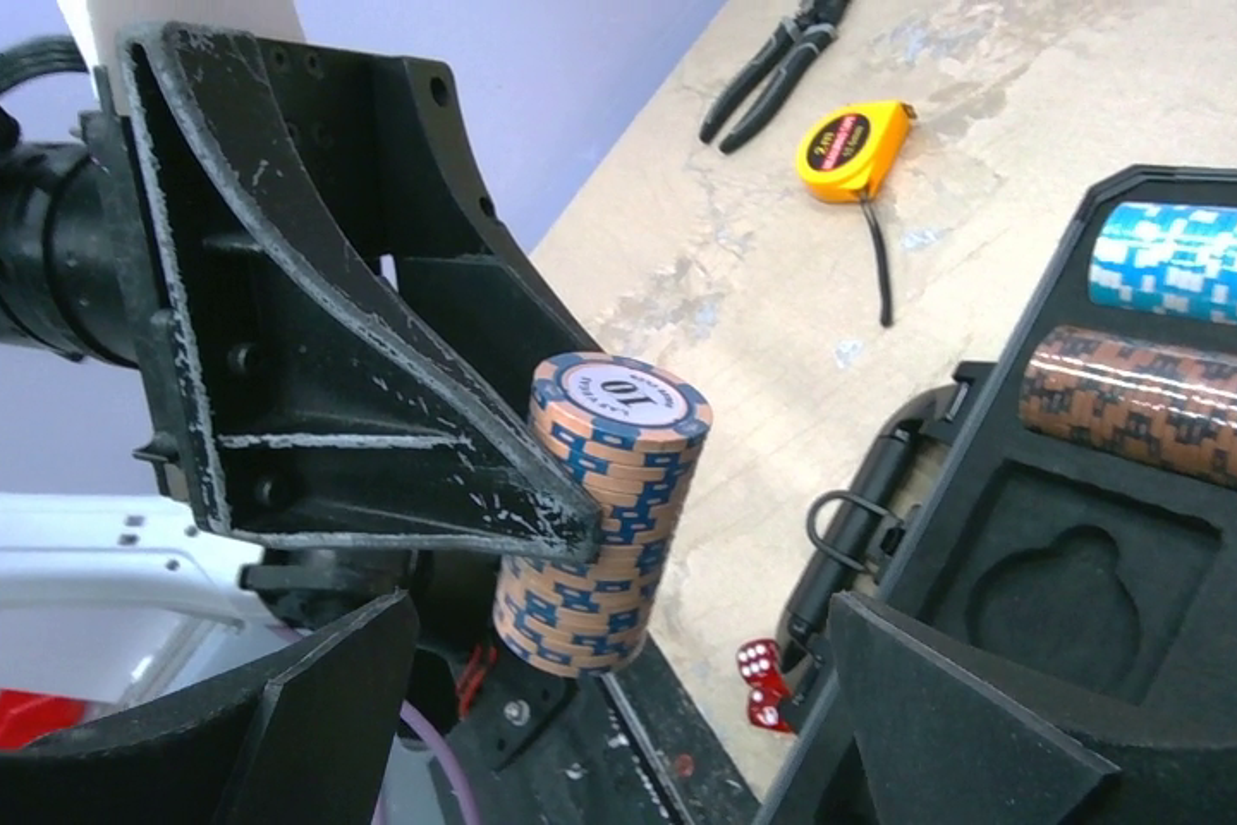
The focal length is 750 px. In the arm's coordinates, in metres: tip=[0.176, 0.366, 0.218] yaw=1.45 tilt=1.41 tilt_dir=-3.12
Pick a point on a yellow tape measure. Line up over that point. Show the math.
Yellow tape measure: pixel (849, 146)
Where the gripper would land: (988, 762)
Error right in the picture ≈ 0.025 m (as if seen from straight overhead; perspective puts the point's pixel left of the landing spot)
Error up in the picture ≈ 0.313 m
Picture right, in the arm's axes = (cos(yaw), sin(yaw)) = (cos(1.45), sin(1.45)) = (0.121, 0.993)
Picture up, in the arm's axes = (-sin(yaw), cos(yaw)) = (-0.993, 0.121)
Move = error right × picture right + error up × picture up = 0.025 × (0.121, 0.993) + 0.313 × (-0.993, 0.121) = (-0.308, 0.063) m
New position = tip + move = (0.176, 0.366) + (-0.308, 0.063) = (-0.132, 0.429) m
Distance to move = √((-0.308)² + 0.063²) = 0.314 m
Lined up before the move (within 0.02 m)? 0.314 ≥ 0.02, so no
